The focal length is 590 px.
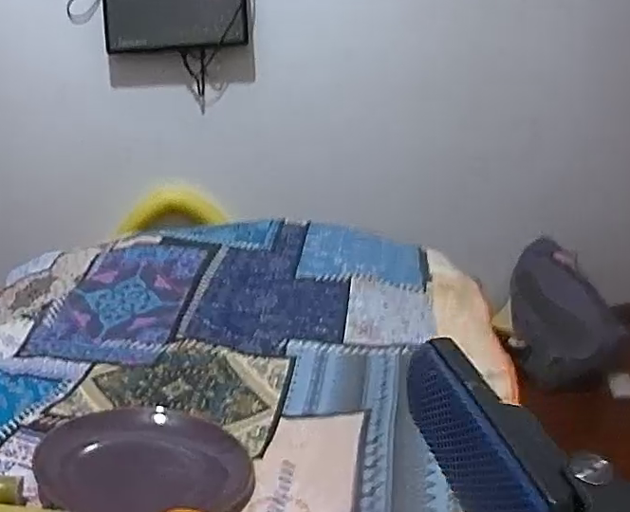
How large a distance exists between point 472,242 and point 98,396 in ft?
4.693

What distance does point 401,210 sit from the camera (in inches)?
69.27

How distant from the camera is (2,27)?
1.463 metres

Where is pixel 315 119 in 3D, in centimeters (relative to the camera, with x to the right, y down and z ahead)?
(0.7, -38.4, 164.5)

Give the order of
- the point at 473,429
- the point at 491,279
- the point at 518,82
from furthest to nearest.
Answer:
the point at 491,279 → the point at 518,82 → the point at 473,429

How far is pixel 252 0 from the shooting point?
1.518 metres

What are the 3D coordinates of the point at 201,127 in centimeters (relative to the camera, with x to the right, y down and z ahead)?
(-32.0, -36.7, 162.5)

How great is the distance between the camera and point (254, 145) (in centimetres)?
165.5

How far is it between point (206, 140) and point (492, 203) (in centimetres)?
90.3

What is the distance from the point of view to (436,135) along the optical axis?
1693 millimetres

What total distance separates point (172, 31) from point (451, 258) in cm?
107.8

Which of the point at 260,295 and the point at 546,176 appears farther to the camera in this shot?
the point at 546,176

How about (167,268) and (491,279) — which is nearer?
(167,268)

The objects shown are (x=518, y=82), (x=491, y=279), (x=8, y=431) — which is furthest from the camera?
(x=491, y=279)

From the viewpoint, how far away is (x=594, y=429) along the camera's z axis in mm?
1438

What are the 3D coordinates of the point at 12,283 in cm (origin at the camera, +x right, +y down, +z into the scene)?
(-54.3, 5.9, 96.6)

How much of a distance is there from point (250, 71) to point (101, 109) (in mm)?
450

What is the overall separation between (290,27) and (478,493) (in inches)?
63.19

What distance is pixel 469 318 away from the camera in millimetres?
857

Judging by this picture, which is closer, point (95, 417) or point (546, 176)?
point (95, 417)

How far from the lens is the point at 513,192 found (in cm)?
177.6

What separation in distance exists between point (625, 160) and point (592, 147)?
0.156 meters

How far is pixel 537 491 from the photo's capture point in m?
0.082
